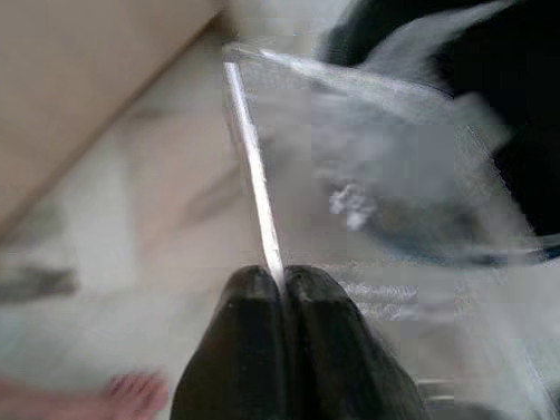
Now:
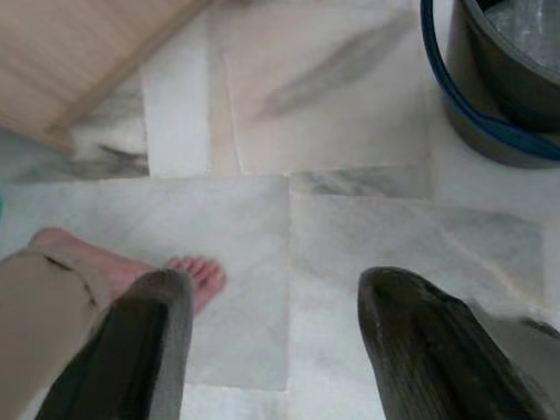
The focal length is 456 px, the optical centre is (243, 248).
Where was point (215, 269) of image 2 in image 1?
[161, 380]
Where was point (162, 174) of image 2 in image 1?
[91, 290]
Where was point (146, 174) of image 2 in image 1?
[74, 292]
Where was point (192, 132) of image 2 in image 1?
[116, 244]
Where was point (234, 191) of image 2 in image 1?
[166, 299]
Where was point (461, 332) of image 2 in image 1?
on the gripper
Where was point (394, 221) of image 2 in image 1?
hidden
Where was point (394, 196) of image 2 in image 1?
hidden
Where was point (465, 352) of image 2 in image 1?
on the gripper
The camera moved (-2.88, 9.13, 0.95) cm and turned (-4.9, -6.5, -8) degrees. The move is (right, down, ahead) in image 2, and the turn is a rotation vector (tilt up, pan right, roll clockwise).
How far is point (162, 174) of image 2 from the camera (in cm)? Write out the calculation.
Match in image 1: (91, 290)
Lens distortion: small
Corrected for the turn = (91, 290) rotated by (4.9, 6.5, 8) degrees = (145, 233)
Parallax in y = 233 - 174 = 59 px
Pixels from centre = 233 - 248 = -15 px
Depth = (focal length * move down - pixels from centre * move ahead) / parallax = (456 * 9.13 - (-15) * 0.95) / 59 = (4163.28 - (-14.25)) / 59 = 4177.53 / 59 = 70.8 cm
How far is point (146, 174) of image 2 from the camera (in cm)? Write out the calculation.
Match in image 1: (74, 292)
Lens distortion: small
Corrected for the turn = (74, 292) rotated by (4.9, 6.5, 8) degrees = (129, 233)
Parallax in y = 233 - 174 = 59 px
Pixels from centre = 233 - 248 = -15 px
Depth = (focal length * move down - pixels from centre * move ahead) / parallax = (456 * 9.13 - (-15) * 0.95) / 59 = (4163.28 - (-14.25)) / 59 = 4177.53 / 59 = 70.8 cm
